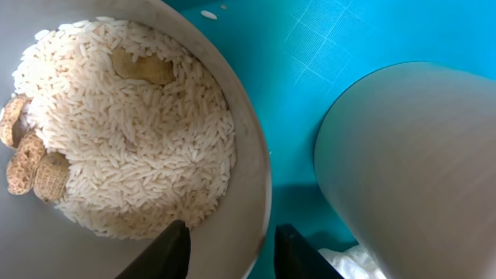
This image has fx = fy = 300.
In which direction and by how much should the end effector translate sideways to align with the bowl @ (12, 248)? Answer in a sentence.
Seen from the wrist camera, the bowl @ (12, 248) is offset from the fingertips by 83 mm to the left.
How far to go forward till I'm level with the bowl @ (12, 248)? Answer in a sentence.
Counting only the direction the gripper points, the bowl @ (12, 248) is ahead of the jaw tips by 11 mm.
